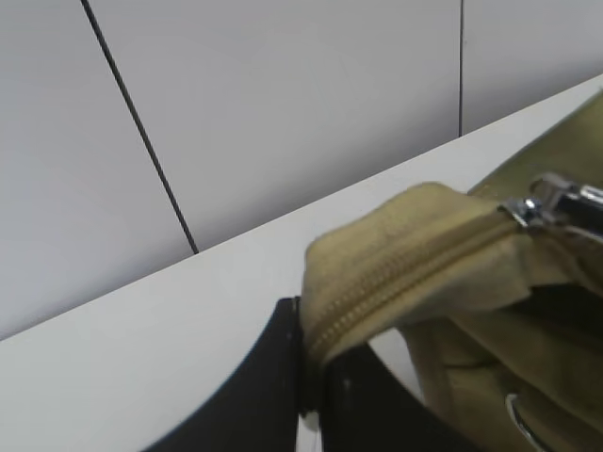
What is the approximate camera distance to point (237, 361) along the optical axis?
36.4 cm

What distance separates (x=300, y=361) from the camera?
3.67 inches

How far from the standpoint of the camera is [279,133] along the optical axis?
0.50 meters

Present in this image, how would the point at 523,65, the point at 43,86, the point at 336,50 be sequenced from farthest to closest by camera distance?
the point at 523,65 > the point at 336,50 > the point at 43,86

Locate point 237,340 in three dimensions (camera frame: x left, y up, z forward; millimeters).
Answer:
(52, -107, 381)

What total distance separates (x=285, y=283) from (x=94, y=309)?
0.18m

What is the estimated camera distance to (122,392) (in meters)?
0.36

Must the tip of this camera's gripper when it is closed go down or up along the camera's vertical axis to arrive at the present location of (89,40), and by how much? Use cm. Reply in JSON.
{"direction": "up", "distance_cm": 16.4}

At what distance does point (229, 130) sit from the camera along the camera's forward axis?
466 mm

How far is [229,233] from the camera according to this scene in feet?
1.73

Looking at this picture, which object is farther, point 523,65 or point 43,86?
point 523,65

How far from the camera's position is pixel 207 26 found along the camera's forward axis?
1.334 feet

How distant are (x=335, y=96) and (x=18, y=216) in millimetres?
329

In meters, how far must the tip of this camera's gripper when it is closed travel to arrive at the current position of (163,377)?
0.29

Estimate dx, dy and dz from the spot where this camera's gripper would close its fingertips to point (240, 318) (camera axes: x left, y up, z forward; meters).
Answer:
(0.054, -0.061, 0.278)

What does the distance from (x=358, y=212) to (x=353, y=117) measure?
0.12 meters

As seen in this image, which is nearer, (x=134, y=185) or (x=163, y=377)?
(x=163, y=377)

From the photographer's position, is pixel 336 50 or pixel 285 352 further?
pixel 336 50

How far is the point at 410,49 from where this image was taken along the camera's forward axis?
21.05 inches

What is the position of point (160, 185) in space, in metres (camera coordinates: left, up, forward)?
(0.138, 0.025, 0.454)

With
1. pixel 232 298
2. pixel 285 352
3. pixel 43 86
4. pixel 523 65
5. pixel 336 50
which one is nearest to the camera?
pixel 285 352

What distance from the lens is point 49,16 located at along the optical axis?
1.123 feet

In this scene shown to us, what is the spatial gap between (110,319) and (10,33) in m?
0.25

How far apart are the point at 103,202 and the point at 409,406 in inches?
16.31

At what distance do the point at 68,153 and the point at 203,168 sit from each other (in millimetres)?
123

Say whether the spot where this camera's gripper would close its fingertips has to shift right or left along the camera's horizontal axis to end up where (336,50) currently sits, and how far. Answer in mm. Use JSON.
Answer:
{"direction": "right", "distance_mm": 35}

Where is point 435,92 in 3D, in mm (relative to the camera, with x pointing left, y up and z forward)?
(-170, 149, 588)
